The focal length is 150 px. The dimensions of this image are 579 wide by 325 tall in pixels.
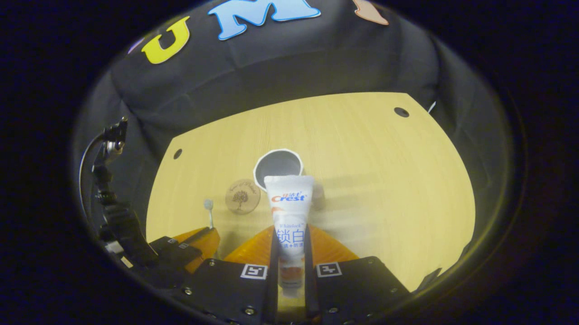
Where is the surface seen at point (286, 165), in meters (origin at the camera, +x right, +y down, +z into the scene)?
(-0.007, -0.002, 0.268)

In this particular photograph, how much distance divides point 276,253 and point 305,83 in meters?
0.53

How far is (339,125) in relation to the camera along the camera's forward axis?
1.243 ft

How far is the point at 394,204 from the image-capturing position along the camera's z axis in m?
0.23

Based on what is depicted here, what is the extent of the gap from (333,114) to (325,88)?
0.14 meters

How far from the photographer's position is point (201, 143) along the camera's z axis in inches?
18.84

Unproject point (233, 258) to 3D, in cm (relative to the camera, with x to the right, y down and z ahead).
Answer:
(-4.0, 7.4, 7.7)

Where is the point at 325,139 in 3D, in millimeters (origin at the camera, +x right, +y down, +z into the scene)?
(92, -79, 362)

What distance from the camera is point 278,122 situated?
44.1cm

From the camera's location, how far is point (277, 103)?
510 mm

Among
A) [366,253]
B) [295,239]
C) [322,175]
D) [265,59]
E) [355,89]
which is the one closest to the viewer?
[295,239]

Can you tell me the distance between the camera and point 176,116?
1.620 ft

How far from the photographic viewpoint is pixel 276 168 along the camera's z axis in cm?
27.0

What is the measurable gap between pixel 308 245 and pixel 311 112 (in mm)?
432

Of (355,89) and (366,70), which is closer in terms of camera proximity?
(366,70)

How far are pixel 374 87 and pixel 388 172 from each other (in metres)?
0.42

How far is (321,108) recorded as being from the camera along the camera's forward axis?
0.44m

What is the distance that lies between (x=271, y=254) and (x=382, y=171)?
0.972ft

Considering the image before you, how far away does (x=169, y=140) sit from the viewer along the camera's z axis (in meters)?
0.60

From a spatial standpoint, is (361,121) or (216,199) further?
(361,121)

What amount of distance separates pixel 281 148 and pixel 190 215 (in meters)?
0.34

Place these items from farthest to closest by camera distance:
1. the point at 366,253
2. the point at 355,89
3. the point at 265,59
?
the point at 355,89, the point at 265,59, the point at 366,253

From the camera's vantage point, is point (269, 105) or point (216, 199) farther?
point (269, 105)
